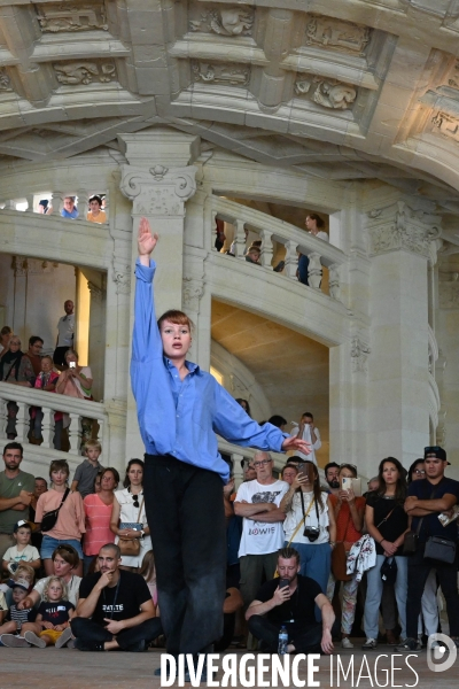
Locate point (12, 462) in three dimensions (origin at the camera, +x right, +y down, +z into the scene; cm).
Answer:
(-215, 116, 1188)

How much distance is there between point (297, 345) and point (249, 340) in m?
0.75

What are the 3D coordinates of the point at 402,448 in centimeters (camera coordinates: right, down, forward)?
(225, 136, 1571)

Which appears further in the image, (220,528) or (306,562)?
(306,562)

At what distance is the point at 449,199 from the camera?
16.5m

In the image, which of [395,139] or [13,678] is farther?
[395,139]

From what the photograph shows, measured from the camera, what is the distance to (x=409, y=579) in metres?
9.76

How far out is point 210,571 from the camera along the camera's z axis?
19.0ft

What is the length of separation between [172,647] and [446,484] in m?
4.47

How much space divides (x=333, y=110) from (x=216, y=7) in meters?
1.99

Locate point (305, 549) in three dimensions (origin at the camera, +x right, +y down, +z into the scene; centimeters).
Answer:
(65, 174, 1024)

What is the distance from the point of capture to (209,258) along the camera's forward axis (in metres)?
15.8

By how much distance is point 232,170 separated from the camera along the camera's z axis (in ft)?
53.5

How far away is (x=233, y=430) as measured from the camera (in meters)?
6.08

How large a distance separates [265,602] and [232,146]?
841 cm

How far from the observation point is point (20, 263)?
66.4 feet

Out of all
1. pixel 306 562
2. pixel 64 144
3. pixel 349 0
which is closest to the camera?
pixel 306 562

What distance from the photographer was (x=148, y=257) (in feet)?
19.5

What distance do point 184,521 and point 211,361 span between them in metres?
12.9

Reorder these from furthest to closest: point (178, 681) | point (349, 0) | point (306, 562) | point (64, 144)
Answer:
point (64, 144), point (349, 0), point (306, 562), point (178, 681)

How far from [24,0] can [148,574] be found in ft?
21.5

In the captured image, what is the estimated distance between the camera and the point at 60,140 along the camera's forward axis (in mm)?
15797

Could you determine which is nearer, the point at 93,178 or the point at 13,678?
the point at 13,678
